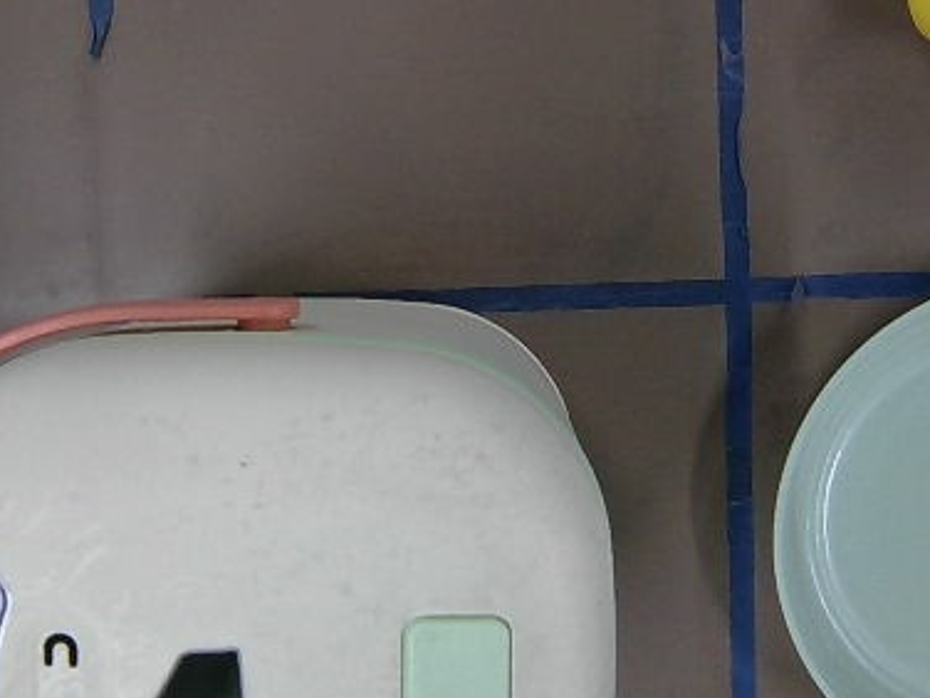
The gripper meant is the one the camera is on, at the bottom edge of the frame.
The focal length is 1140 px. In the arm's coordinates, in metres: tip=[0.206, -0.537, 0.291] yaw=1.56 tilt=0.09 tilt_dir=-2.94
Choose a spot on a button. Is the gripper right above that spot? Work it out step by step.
Button: pixel (453, 654)
Going straight down, the gripper lands at: (561, 488)
Gap right in the image ~ -0.027 m
Gap up in the image ~ -0.037 m
Image right, in the arm's axes = (cos(yaw), sin(yaw)) = (cos(1.56), sin(1.56)) = (0.011, 1.000)
Image up, in the arm's axes = (-sin(yaw), cos(yaw)) = (-1.000, 0.011)
Move = gap right * image right + gap up * image up = -0.027 * (0.011, 1.000) + (-0.037) * (-1.000, 0.011) = (0.037, -0.027) m
New position = tip + move = (0.206, -0.537) + (0.037, -0.027) = (0.243, -0.564) m
Distance to move = sqrt(0.037**2 + (-0.027)**2) = 0.046 m
Lined up (within 0.02 m)? 0.046 >= 0.02, so no
